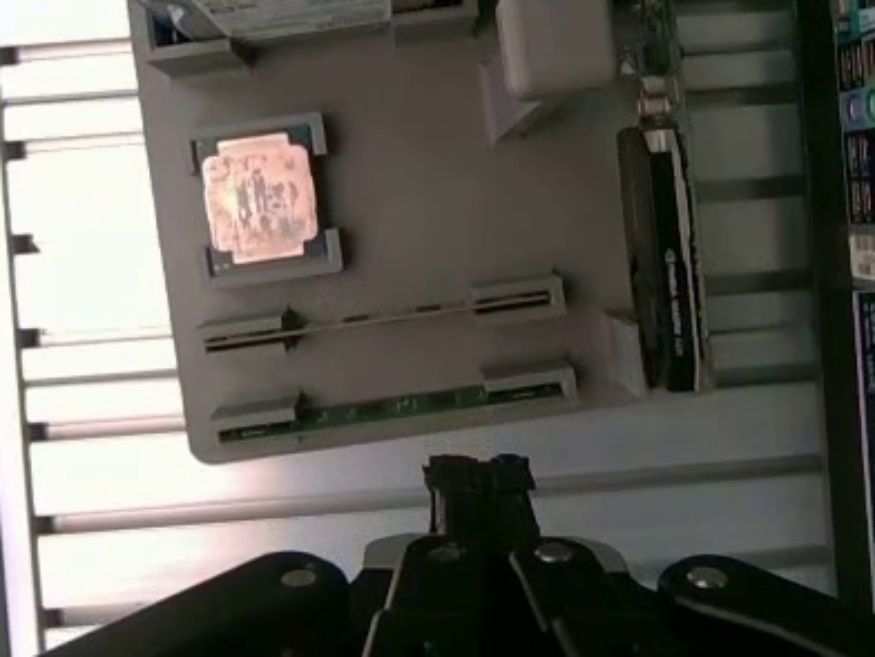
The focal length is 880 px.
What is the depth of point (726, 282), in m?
0.373
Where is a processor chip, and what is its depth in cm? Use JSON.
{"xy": [262, 217], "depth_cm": 35.0}
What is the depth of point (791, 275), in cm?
37.2
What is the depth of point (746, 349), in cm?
37.2
